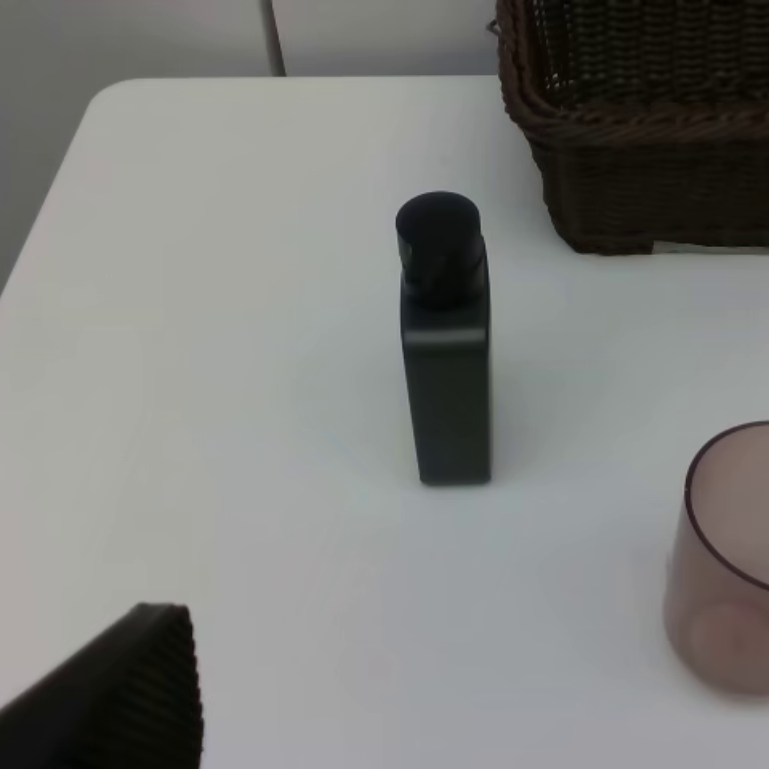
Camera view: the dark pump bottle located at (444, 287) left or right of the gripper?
Looks like left.
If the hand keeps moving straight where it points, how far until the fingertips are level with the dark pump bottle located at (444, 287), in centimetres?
Around 23.3 cm forward.
